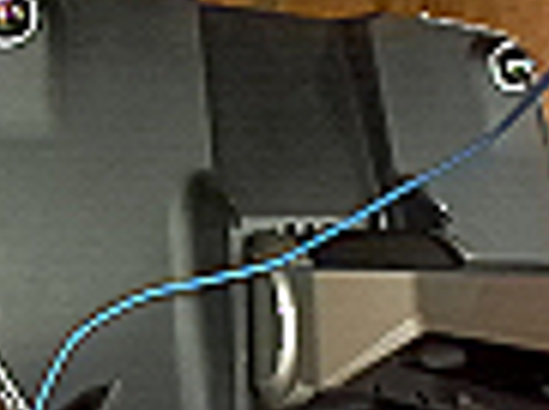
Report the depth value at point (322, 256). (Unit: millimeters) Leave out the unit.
414
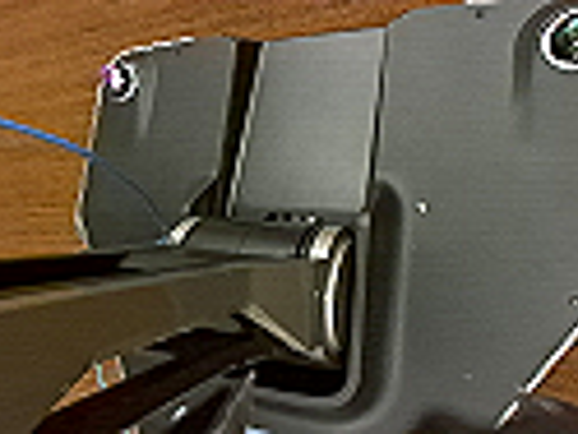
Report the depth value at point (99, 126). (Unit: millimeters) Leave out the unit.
602
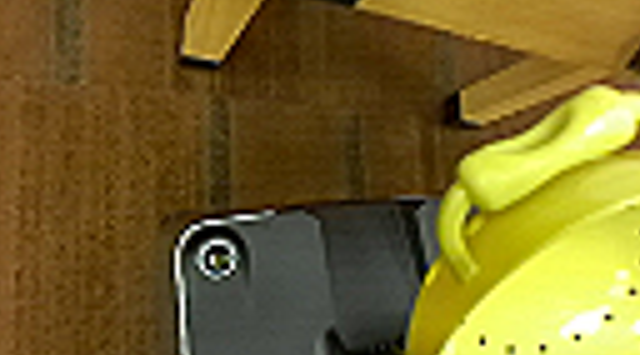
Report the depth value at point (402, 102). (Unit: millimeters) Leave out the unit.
1176
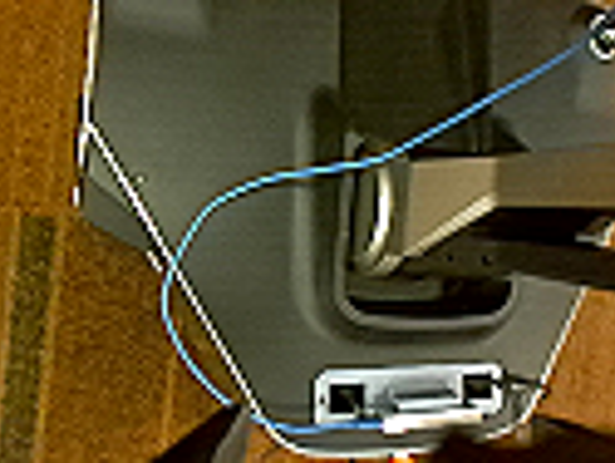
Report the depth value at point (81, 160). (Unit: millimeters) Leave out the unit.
376
